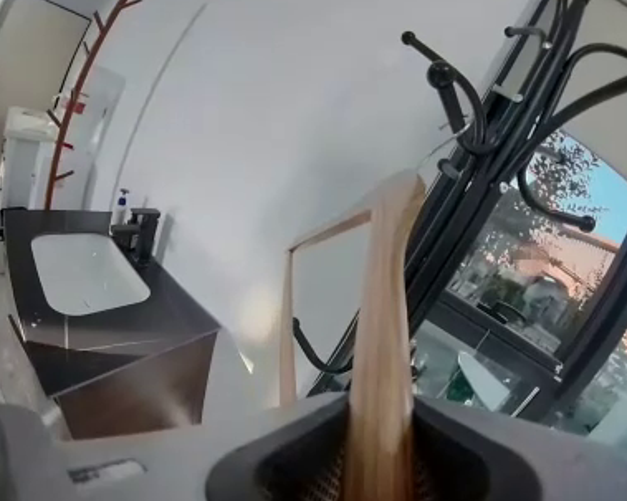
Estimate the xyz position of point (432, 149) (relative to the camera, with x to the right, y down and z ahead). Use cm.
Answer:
(23.7, -21.6, 46.1)

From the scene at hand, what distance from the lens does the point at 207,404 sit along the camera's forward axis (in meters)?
0.80

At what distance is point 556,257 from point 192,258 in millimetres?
1186

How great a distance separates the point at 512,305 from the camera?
633 mm

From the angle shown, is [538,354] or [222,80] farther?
[222,80]

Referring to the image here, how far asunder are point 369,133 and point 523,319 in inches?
29.59

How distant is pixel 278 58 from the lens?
634 mm

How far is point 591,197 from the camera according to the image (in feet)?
1.71

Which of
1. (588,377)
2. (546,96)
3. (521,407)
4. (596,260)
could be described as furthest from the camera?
(521,407)

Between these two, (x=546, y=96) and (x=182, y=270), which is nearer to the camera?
(x=546, y=96)

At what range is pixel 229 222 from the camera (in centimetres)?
70.3

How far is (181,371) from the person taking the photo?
62.6 cm

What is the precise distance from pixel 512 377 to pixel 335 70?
118.0 centimetres

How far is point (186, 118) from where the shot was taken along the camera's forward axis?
804mm

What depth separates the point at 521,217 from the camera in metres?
0.64

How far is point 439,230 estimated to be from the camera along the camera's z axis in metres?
0.24

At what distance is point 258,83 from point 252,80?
1.32 inches

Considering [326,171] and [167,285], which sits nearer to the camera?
[326,171]

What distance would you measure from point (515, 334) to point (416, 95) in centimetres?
74.3

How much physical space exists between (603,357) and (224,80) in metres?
1.51

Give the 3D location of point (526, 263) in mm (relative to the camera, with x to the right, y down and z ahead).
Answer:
(688, 35, 625)

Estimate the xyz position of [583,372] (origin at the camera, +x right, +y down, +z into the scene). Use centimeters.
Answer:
(82.8, 39.0, 44.1)

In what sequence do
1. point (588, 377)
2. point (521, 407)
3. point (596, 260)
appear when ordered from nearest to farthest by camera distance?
point (588, 377), point (596, 260), point (521, 407)
